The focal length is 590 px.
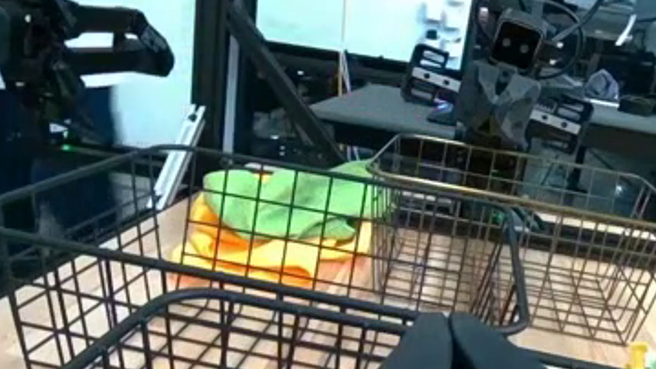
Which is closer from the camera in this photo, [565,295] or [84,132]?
[565,295]

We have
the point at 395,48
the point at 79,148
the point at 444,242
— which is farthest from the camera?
the point at 395,48

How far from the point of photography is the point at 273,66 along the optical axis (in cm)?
77.8

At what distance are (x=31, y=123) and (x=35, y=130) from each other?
12 millimetres

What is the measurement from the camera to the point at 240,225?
0.604 m

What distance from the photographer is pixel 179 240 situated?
0.638 m

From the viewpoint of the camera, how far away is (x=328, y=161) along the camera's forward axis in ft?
2.606

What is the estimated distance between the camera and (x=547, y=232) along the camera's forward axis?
747 millimetres

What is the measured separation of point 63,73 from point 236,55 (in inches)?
10.46

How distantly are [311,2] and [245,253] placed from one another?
126.52 inches

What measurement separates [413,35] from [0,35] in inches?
119.05

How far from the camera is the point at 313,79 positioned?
3.747 m

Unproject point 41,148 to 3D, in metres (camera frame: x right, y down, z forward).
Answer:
(-0.414, -0.049, 0.922)

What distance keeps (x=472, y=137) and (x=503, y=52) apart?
13.4cm

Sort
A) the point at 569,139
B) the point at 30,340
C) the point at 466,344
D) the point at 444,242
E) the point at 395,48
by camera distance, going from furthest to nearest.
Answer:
the point at 395,48, the point at 444,242, the point at 569,139, the point at 30,340, the point at 466,344

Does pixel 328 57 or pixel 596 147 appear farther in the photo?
pixel 328 57

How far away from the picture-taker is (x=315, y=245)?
1.900ft

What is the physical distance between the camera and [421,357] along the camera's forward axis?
0.082 metres

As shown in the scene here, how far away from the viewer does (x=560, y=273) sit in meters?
0.652

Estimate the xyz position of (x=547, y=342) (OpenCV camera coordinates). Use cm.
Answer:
(19.2, 13.8, 49.2)

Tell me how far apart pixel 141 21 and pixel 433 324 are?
39.99 inches

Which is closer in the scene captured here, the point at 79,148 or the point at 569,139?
the point at 569,139

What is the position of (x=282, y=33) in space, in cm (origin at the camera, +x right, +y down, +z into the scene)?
(-25.7, -89.2, 369.8)
